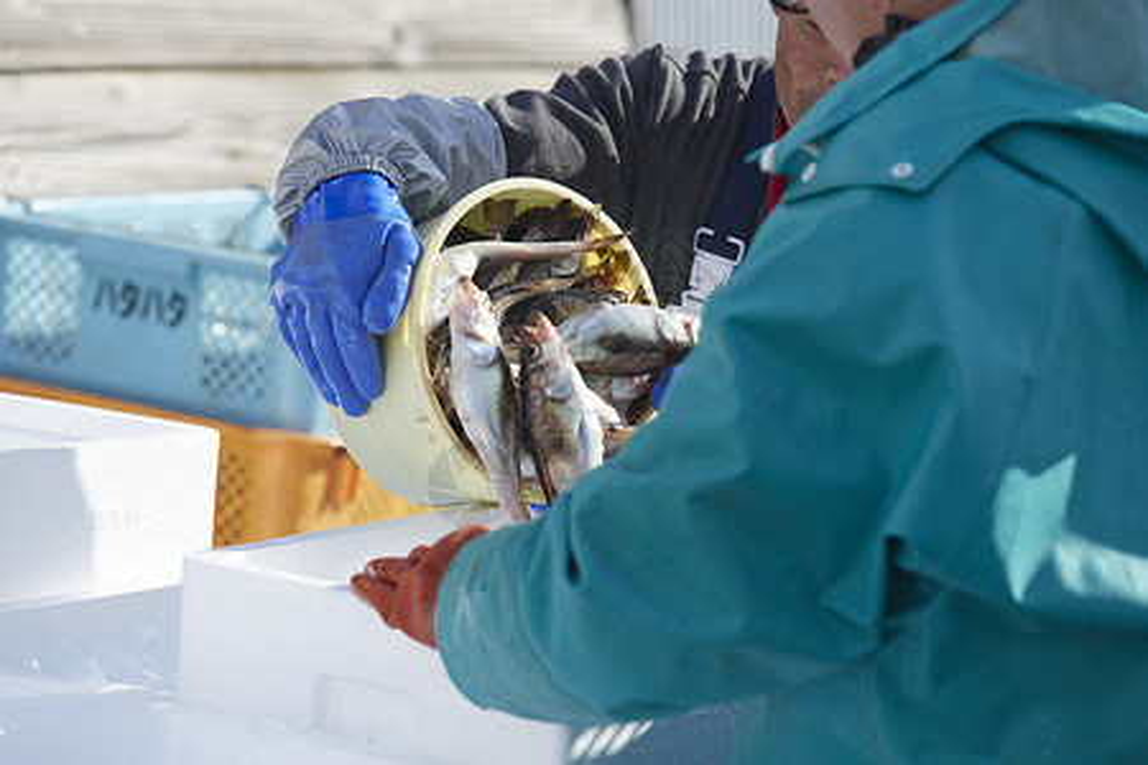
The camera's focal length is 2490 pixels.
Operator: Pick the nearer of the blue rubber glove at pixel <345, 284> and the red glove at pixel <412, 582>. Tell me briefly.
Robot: Should be the red glove.
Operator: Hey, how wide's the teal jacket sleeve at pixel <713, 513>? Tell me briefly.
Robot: Best guess: 0.21 m.
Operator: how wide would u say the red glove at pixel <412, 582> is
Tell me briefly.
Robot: About 0.10 m across.
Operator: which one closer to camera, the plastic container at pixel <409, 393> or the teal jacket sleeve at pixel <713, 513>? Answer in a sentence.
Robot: The teal jacket sleeve is closer to the camera.
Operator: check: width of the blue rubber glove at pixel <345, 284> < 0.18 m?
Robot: yes
